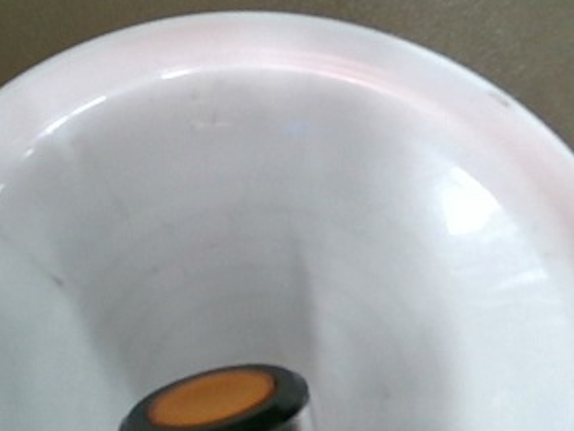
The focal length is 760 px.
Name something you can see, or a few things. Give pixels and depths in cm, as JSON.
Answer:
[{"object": "pink plate", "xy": [271, 194], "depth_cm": 17.4}, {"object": "orange switch", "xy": [216, 428], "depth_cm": 13.3}]

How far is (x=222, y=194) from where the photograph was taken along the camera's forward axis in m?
0.174

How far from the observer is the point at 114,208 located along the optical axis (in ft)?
0.574

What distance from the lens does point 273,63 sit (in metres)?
0.163

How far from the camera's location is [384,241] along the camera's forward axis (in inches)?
6.83

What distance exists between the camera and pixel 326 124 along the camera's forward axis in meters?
0.169

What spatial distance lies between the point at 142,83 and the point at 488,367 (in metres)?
0.102

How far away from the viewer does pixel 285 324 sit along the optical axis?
0.179 m

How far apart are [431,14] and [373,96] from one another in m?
0.024

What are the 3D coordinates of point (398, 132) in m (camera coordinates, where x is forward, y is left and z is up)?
(0.167, -0.025, 0.018)

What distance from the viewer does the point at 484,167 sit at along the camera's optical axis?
0.542 feet

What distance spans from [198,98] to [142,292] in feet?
0.155

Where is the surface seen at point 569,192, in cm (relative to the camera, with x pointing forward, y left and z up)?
(15.9, -6.0, 0.5)

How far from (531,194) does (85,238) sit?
0.101 meters

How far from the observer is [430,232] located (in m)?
0.172
